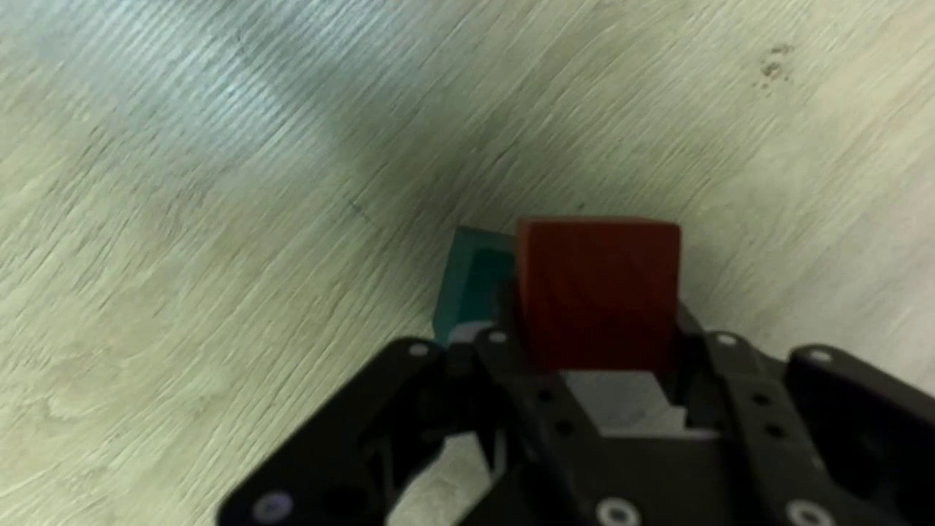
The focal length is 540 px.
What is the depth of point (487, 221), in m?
0.243
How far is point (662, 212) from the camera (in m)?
0.258
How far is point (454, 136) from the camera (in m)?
0.232
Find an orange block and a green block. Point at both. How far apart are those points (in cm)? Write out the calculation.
Orange block: pixel (595, 261), depth ≈ 13.8 cm
Green block: pixel (482, 260), depth ≈ 20.8 cm
Offset across the image ≈ 2.8 cm
Depth offset = 20.8 - 13.8 = 7.0 cm
Total distance = √(offset across the image² + depth offset²) = √(2.8² + 7.0²) = 7.5 cm
